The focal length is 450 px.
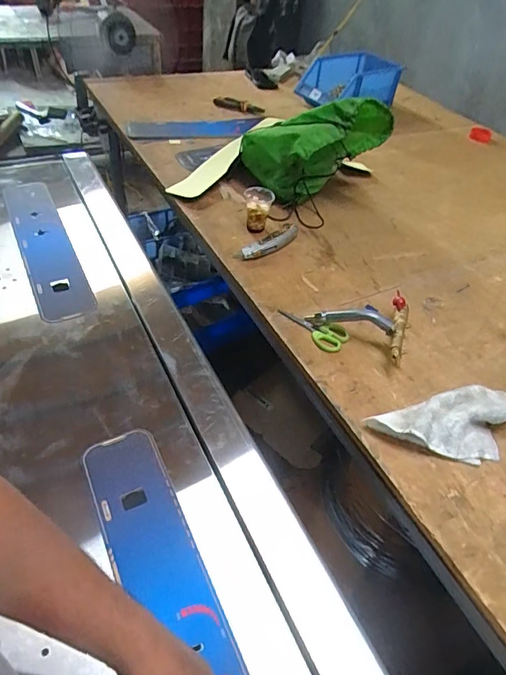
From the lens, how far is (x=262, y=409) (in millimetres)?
1300

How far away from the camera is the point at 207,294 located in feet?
5.10

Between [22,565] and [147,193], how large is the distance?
7.961 ft

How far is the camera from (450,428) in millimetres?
634

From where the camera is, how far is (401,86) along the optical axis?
171.3 cm

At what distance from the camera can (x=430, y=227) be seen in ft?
3.52

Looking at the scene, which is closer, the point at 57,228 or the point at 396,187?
the point at 57,228

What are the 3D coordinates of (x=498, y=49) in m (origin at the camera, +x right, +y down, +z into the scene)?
(0.804, -0.942, 1.485)

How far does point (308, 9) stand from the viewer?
229.5 cm

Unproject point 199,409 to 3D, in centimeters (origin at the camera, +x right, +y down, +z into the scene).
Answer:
(-8.0, 10.7, 67.5)

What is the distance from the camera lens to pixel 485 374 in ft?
2.46

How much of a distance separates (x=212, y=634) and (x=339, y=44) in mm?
2068

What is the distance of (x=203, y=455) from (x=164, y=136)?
1023mm

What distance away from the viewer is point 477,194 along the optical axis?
3.977ft

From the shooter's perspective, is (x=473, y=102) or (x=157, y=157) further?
(x=473, y=102)

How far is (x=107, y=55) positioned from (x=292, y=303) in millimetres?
1461

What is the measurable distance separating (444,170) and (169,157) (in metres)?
0.79

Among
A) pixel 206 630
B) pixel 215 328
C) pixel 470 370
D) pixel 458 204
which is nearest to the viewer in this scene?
pixel 206 630

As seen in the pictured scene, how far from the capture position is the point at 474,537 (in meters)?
0.56

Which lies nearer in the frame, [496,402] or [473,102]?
[496,402]

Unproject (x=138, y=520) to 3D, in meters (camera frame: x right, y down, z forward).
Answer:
(-0.145, 0.233, 0.577)

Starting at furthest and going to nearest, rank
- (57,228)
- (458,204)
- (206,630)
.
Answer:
(458,204)
(57,228)
(206,630)

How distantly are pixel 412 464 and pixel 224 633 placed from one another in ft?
1.04
